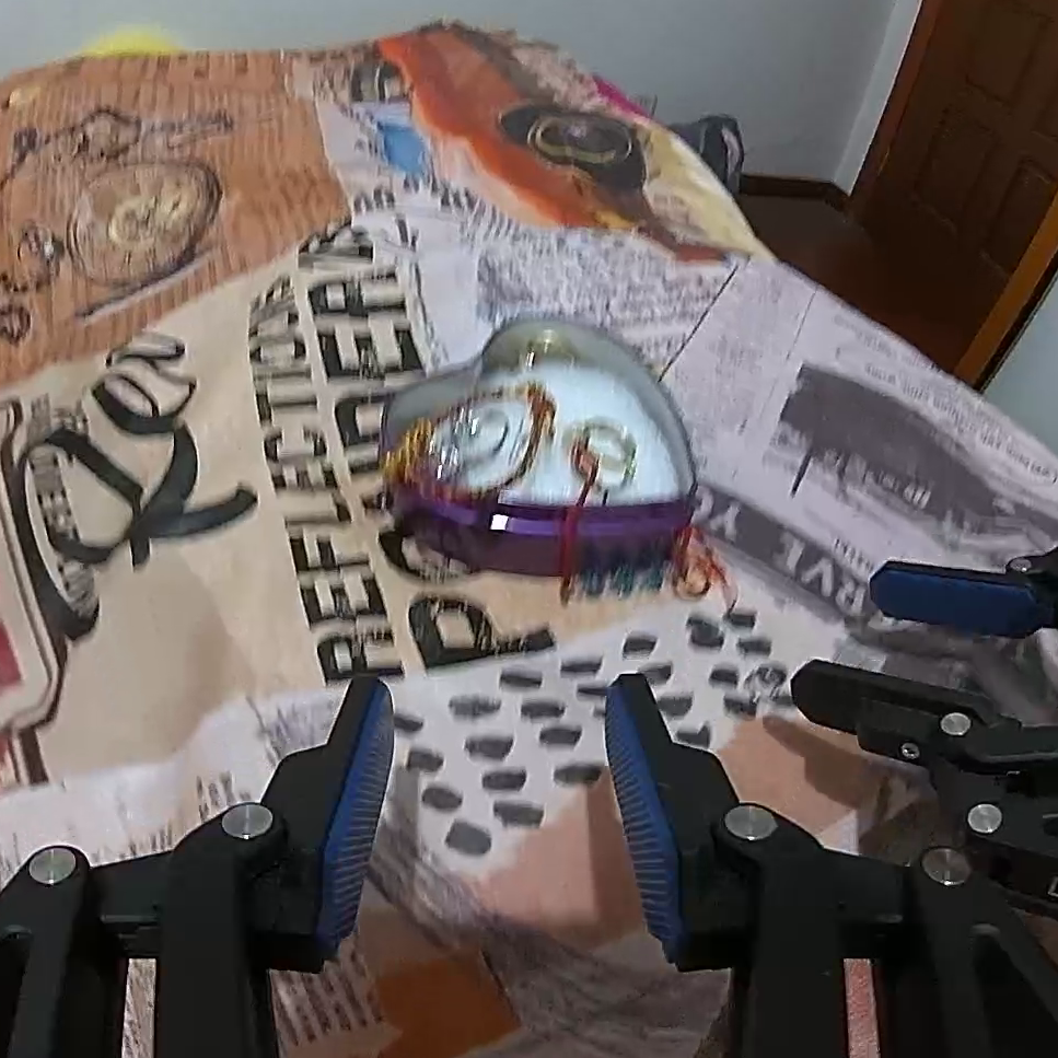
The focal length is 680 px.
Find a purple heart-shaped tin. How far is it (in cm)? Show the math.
Position in the image: (544, 476)
Edge pixels: (386, 456), (692, 456)
Apparent size = 692 - 386 = 306 px
True size ≈ 9.4 cm
Distance = focal length × true size / apparent size = 680 × 9.4 / 306 = 20.9 cm
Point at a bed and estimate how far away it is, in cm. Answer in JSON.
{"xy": [84, 476], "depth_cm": 23.2}
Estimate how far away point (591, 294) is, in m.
0.306
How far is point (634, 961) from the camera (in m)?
0.125
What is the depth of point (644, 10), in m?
1.233
